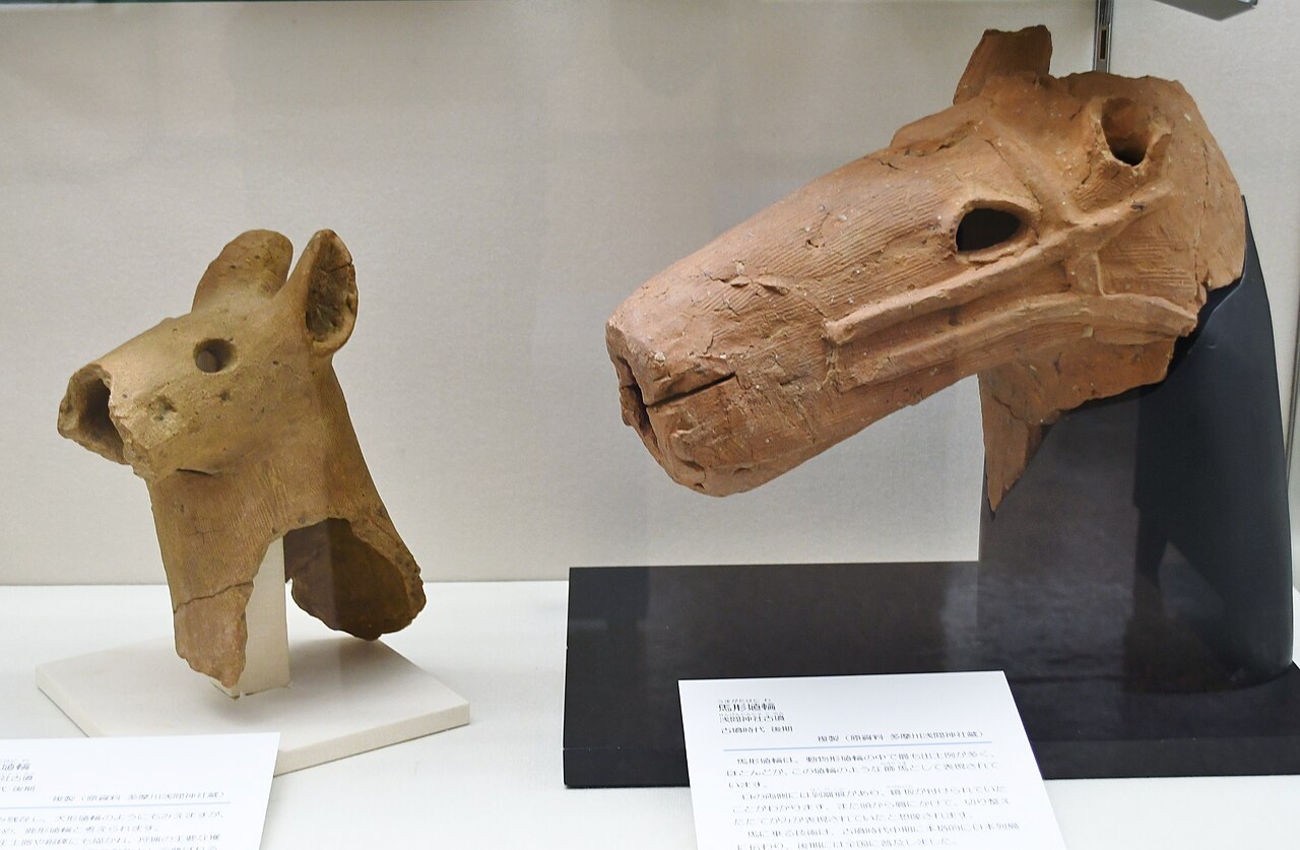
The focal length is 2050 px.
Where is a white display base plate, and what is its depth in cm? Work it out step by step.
Position in the image: (302, 711)
Endpoints: (37, 683), (465, 707)
Size in the image = √((465 − 37)² + (707 − 683)²) = 429 px
Real size ≈ 24.5 cm
Distance from the camera = focal length × real size ÷ size in the image = 2050 × 24.5 ÷ 429 = 117.1 cm
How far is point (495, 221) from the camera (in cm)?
129.3
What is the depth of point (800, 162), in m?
1.27
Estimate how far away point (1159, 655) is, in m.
1.18
